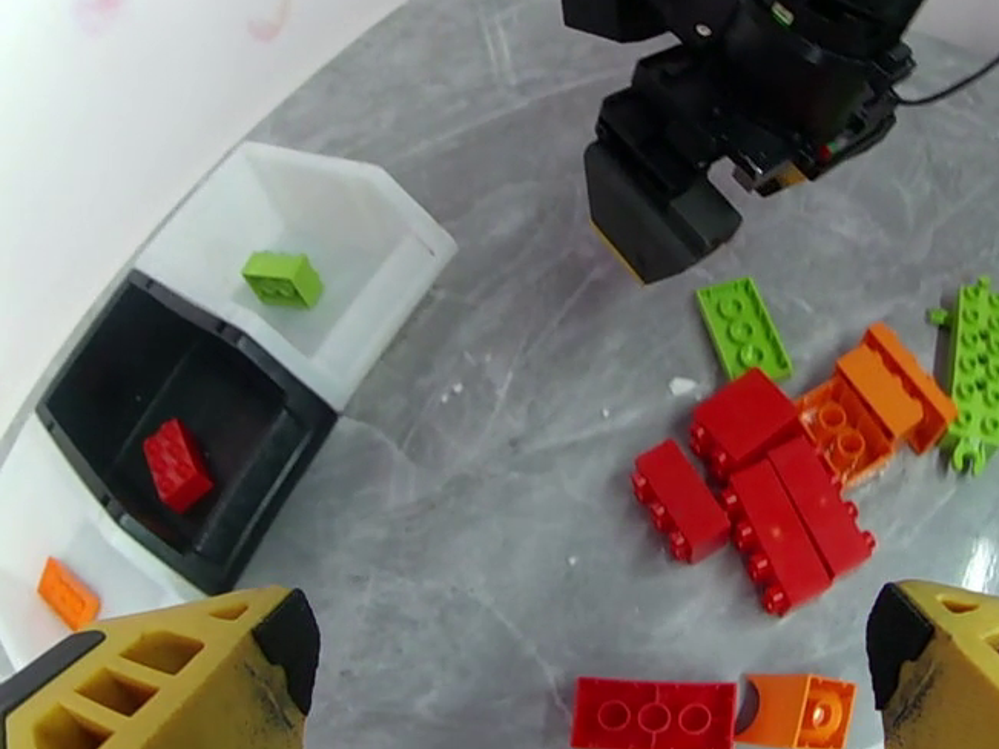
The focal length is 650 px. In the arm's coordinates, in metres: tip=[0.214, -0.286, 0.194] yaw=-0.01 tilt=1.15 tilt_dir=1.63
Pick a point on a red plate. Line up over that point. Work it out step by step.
Red plate: at (654, 716)
Going straight down, the gripper lands at: (654, 692)
Error right in the image ≈ 0.000 m
Error up in the image ≈ -0.010 m
Image right, in the arm's axes = (cos(yaw), sin(yaw)) = (cos(-0.01), sin(-0.01)) = (1.000, -0.010)
Image up, in the arm's axes = (-sin(yaw), cos(yaw)) = (0.010, 1.000)
Move = error right × image right + error up × image up = 0.000 × (1.000, -0.010) + (-0.010) × (0.010, 1.000) = (0.000, -0.010) m
Target = tip + move = (0.214, -0.286) + (0.000, -0.010) = (0.214, -0.296) m
Length of the move = √(0.000² + (-0.010)²) = 0.010 m
Lined up before moving (within 0.02 m)? 0.010 < 0.02, so yes
